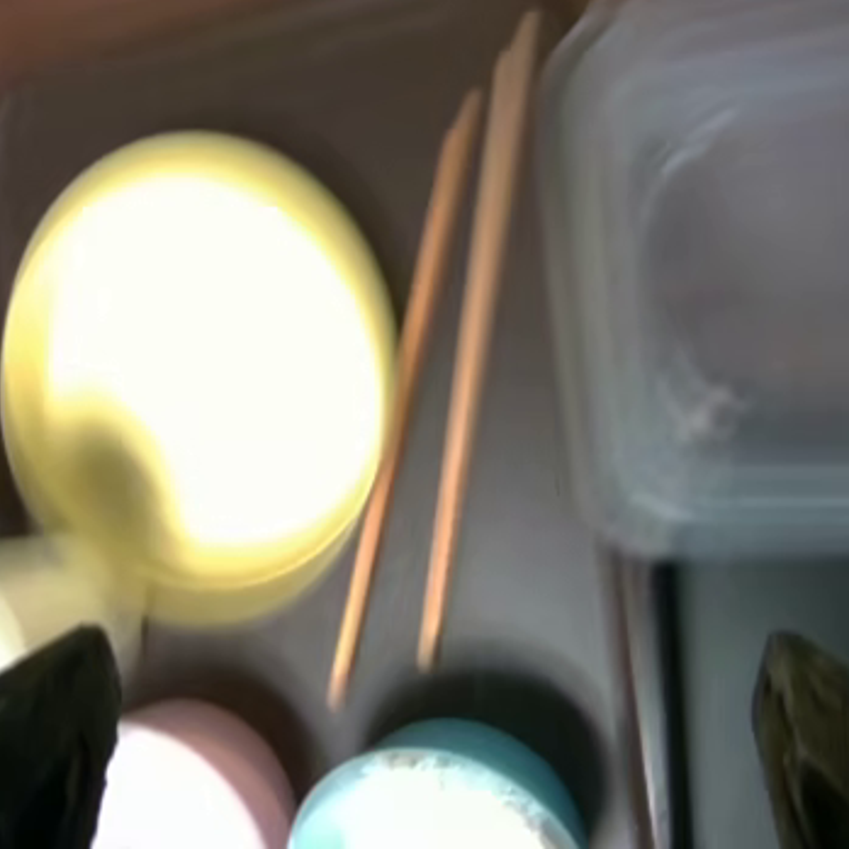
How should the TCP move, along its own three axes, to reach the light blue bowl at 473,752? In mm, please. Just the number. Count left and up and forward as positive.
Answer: [-16, -163, 138]
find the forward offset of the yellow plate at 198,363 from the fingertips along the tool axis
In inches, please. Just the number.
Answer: 9.3
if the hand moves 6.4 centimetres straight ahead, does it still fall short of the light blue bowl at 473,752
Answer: yes
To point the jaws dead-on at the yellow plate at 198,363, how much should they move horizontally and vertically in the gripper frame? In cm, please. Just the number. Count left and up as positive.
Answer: [9.7, -4.9]
